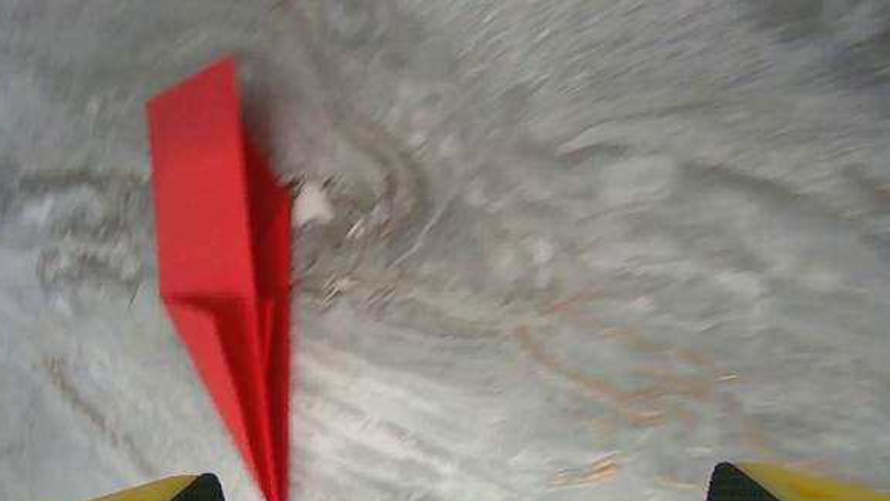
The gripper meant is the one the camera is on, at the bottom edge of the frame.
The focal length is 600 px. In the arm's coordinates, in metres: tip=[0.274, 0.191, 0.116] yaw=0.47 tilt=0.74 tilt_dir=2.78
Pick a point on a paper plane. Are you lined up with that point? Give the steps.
Paper plane: at (219, 255)
Where the gripper would land, going straight down: (641, 408)
Offset right in the picture ~ -0.171 m
Offset up in the picture ~ 0.057 m
Picture right, in the arm's axes = (cos(yaw), sin(yaw)) = (cos(0.47), sin(0.47)) = (0.892, 0.453)
Picture up, in the arm's axes = (-sin(yaw), cos(yaw)) = (-0.453, 0.892)
Move = offset right * picture right + offset up * picture up = -0.171 * (0.892, 0.453) + 0.057 * (-0.453, 0.892) = (-0.178, -0.027) m
Target = tip + move = (0.274, 0.191) + (-0.178, -0.027) = (0.096, 0.164) m
Length of the move = sqrt((-0.178)**2 + (-0.027)**2) = 0.180 m
Lined up (within 0.02 m)? 0.180 >= 0.02, so no
